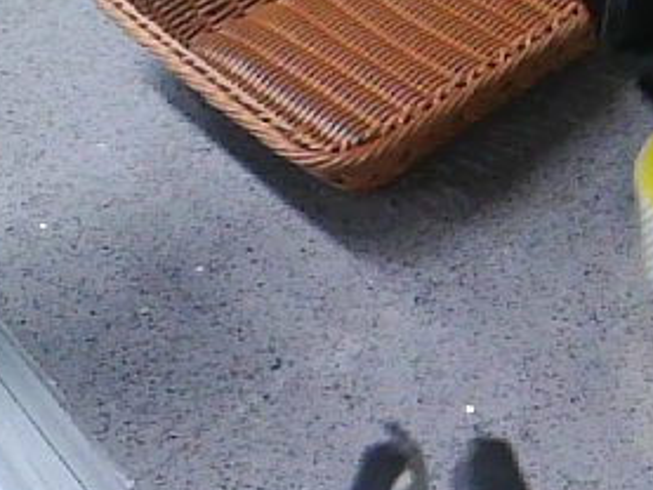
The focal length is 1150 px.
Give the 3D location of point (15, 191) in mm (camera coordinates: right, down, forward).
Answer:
(-174, -30, 669)

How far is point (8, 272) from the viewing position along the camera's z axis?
0.627 meters

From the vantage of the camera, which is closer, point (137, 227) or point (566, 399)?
point (566, 399)

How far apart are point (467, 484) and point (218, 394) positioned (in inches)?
18.02

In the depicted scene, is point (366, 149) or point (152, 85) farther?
point (152, 85)

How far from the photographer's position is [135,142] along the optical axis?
685 millimetres

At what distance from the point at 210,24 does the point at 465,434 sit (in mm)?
338

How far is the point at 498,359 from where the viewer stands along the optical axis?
54.2cm

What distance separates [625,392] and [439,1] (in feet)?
1.014

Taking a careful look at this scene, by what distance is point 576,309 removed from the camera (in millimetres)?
556

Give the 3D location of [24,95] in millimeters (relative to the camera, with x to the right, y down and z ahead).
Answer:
(-185, -93, 730)

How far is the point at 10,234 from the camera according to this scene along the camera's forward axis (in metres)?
0.647

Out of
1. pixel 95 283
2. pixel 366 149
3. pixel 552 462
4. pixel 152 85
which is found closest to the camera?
pixel 552 462

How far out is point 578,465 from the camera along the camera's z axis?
1.633 feet

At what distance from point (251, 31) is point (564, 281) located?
0.275 m

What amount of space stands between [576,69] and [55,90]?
1.051ft

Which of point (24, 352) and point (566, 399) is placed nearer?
point (566, 399)

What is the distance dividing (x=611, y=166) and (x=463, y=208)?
3.42 inches

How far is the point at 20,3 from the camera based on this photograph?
0.802m

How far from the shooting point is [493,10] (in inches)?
28.00

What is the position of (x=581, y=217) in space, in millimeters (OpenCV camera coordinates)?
(134, -14, 597)

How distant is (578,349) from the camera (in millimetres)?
539

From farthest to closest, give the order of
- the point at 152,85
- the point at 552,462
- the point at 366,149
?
the point at 152,85, the point at 366,149, the point at 552,462
